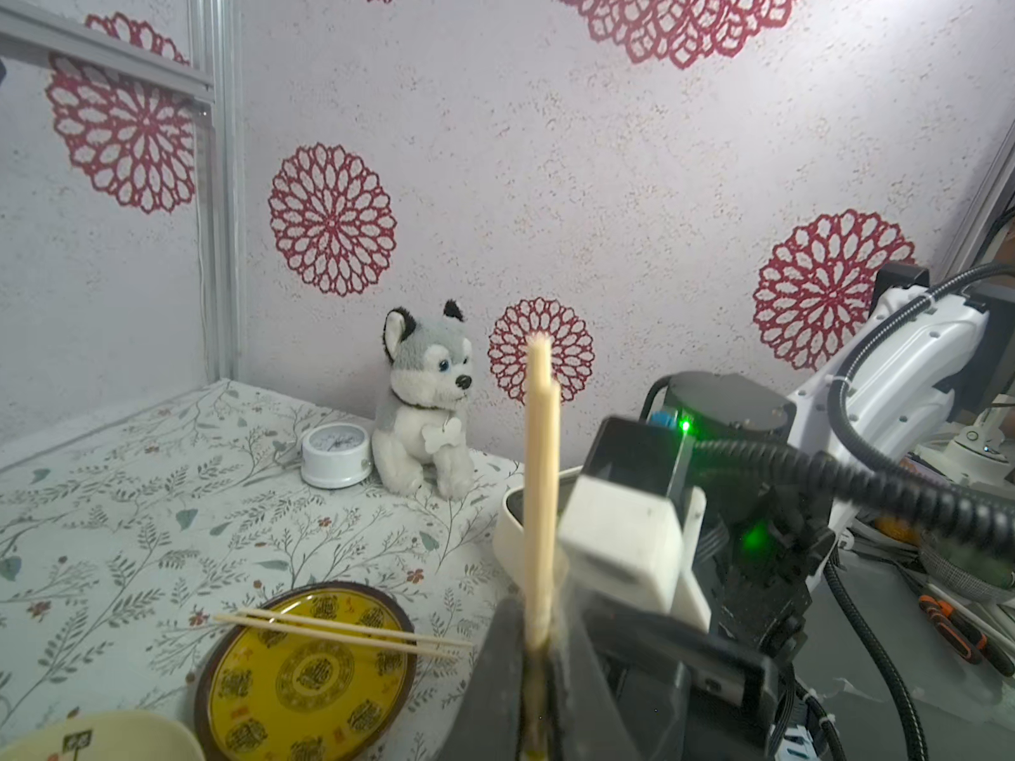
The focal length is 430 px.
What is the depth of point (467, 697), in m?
0.064
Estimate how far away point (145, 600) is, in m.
0.364
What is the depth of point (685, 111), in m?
0.551
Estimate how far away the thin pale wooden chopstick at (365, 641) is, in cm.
35.0
